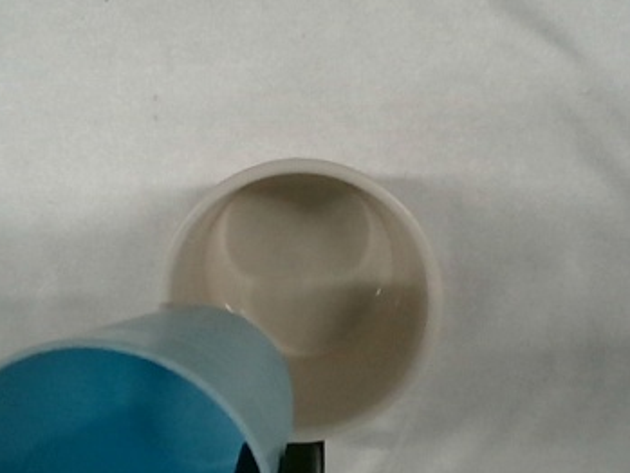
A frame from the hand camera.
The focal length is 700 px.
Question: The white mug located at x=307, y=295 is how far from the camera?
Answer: 0.315 meters or so.

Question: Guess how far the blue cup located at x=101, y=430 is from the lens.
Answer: Approximately 0.208 meters.

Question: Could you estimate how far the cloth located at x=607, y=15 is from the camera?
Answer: About 0.306 meters.

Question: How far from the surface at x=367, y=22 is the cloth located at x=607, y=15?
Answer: Looks like 0.106 meters.

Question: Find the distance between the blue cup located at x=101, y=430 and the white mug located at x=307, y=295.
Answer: approx 0.127 meters

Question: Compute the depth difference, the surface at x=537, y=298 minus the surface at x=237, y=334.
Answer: About 0.091 meters further away.

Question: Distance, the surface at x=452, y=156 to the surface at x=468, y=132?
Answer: That's roughly 0.013 meters.

